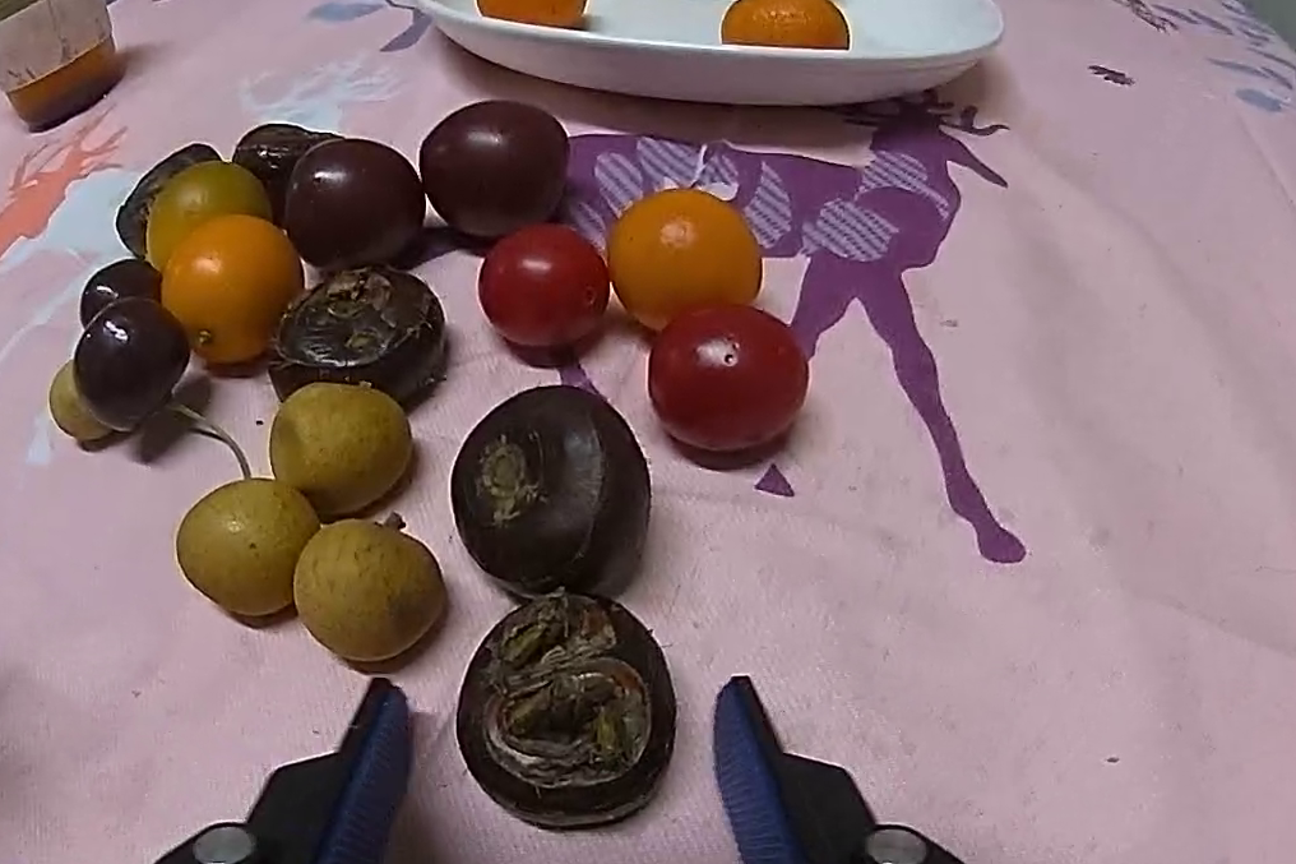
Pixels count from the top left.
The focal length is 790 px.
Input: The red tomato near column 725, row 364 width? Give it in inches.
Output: 1.2 in.
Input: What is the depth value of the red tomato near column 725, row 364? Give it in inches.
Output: 5.7 in.
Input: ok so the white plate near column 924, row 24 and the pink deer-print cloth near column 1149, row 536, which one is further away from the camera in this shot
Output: The white plate.
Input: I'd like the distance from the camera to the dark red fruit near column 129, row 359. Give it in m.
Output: 0.153 m.
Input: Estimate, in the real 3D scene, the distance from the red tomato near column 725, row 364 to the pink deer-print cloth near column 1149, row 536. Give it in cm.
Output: 10.2 cm.
